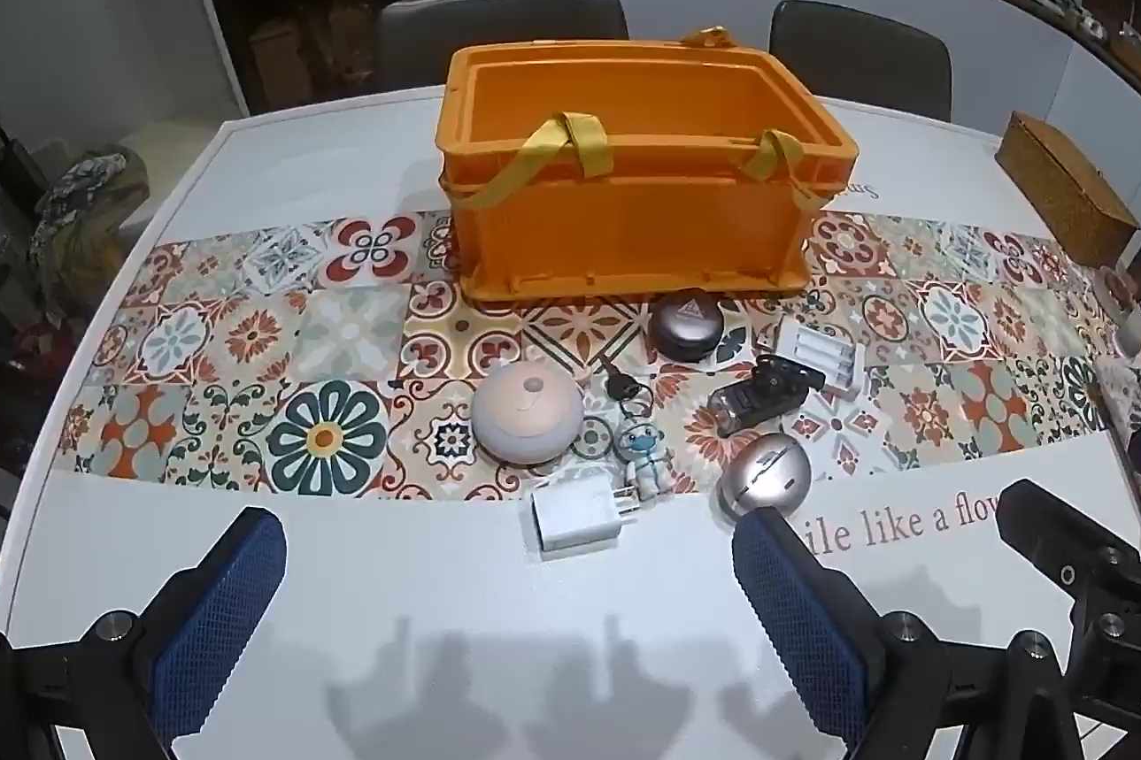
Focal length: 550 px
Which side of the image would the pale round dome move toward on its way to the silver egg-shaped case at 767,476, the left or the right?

right

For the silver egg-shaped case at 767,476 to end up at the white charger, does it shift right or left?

left

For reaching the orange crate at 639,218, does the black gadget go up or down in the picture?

up

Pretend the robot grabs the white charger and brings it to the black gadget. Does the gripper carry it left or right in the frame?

right

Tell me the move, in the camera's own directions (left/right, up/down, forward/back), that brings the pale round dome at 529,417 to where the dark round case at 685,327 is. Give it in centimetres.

right 11.3 cm / up 5.8 cm / forward 4.1 cm

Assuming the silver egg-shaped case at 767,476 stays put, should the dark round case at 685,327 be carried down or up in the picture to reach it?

down

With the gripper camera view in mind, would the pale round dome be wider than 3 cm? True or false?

true

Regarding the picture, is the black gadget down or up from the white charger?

up

